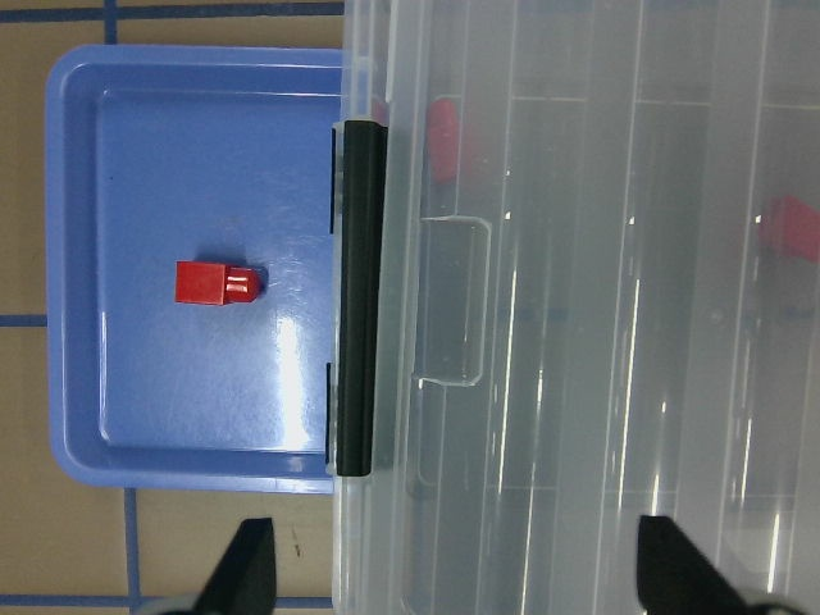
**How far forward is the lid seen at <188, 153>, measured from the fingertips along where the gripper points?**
Something like 12.5 in.

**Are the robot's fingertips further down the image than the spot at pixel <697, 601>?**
No.

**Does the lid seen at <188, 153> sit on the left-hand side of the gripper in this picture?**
Yes.

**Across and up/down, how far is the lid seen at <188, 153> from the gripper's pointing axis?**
Move the gripper 7.4 in left and 5.8 in up.

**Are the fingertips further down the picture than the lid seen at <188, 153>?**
Yes.

